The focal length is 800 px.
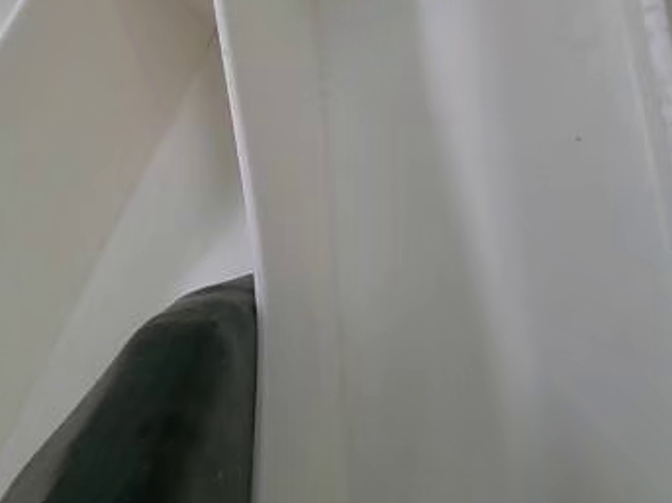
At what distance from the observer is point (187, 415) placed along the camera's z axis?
0.069 meters

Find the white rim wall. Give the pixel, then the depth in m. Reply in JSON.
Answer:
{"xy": [465, 239], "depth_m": 0.122}

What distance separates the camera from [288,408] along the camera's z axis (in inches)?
4.07

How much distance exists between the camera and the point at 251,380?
3.30 inches

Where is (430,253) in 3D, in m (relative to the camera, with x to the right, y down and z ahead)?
(0.015, 0.000, 0.126)

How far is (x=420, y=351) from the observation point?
0.119 metres

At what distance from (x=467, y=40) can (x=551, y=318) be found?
57mm

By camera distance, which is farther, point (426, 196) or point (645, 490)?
point (426, 196)

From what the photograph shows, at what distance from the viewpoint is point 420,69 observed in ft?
0.460

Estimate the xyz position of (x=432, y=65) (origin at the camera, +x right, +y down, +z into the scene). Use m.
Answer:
(0.017, -0.033, 0.140)

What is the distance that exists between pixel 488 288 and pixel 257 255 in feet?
0.112

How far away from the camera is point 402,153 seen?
13.5 cm

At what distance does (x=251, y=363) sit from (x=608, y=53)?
0.072 metres

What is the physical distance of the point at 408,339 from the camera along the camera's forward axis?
121 mm

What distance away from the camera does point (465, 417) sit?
0.110 meters

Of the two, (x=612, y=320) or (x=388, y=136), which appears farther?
(x=388, y=136)

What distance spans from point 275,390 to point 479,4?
79mm

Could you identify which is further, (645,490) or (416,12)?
(416,12)
